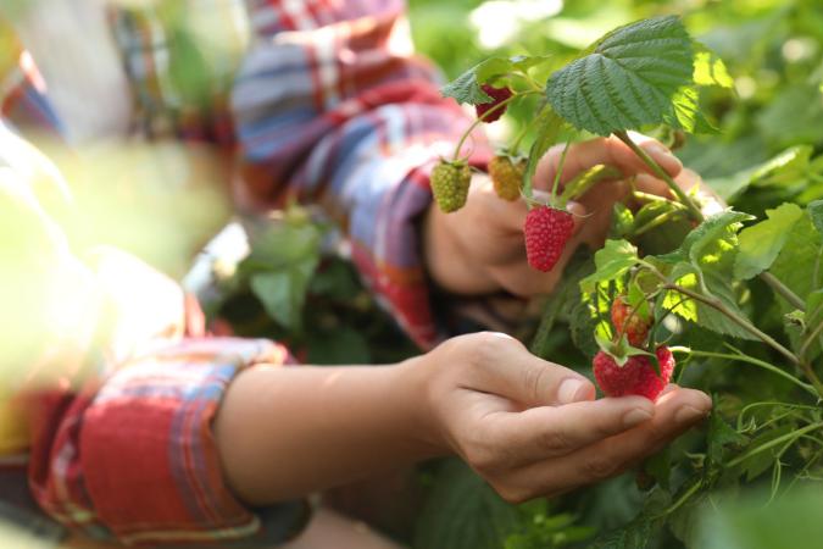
**how long is the ripe red raspberry at [634, 373]
Use meters. A rough figure will do.**
I make the ripe red raspberry at [634, 373] about 0.02 meters.

**how far the ripe red raspberry at [634, 373] from the green leaf at [624, 77]
Use meters. A rough figure will do.**
Looks like 0.09 meters.

